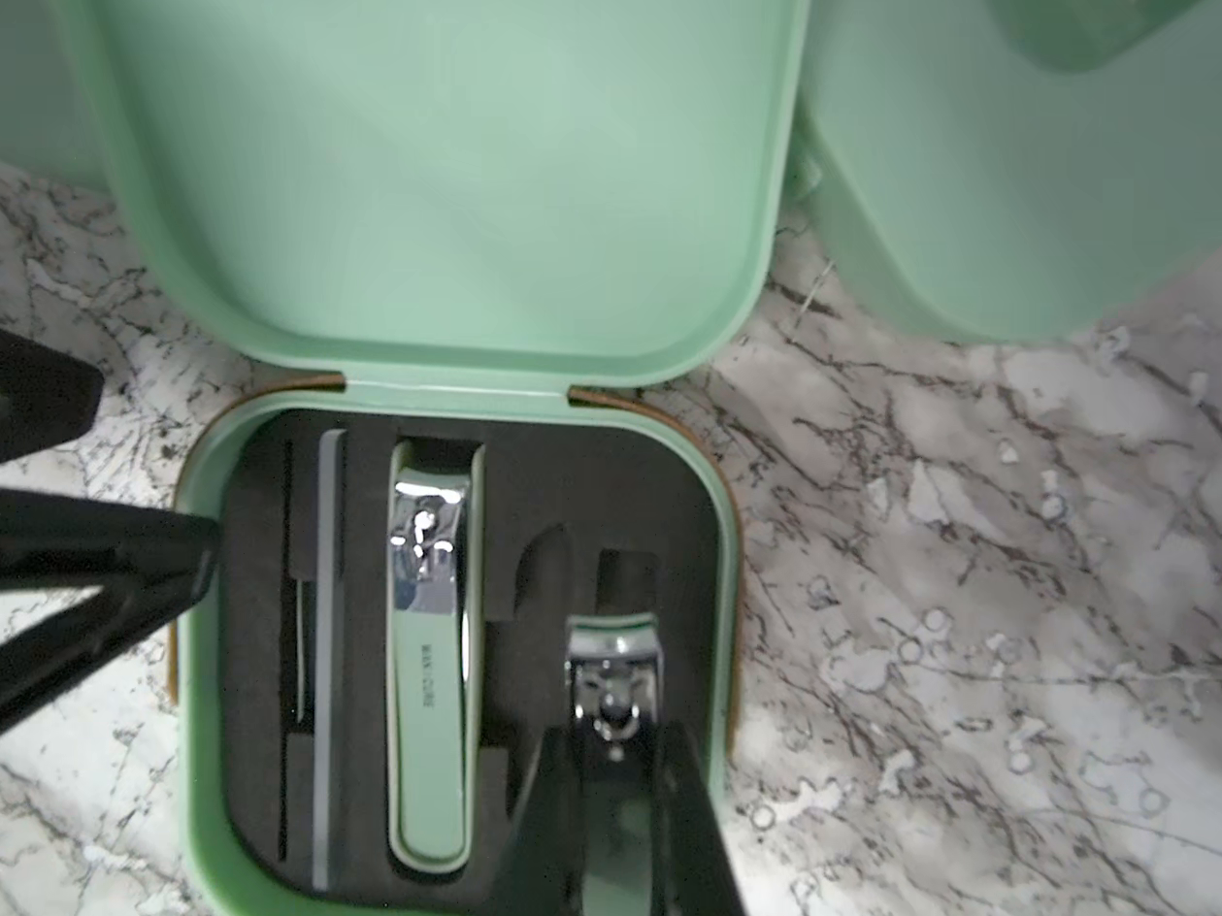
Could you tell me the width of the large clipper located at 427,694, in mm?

18

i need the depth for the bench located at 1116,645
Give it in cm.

13.9

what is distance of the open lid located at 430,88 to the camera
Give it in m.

0.091

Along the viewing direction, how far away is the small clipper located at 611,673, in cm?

9.0

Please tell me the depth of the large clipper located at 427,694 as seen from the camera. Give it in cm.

12.9

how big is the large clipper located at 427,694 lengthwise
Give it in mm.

82

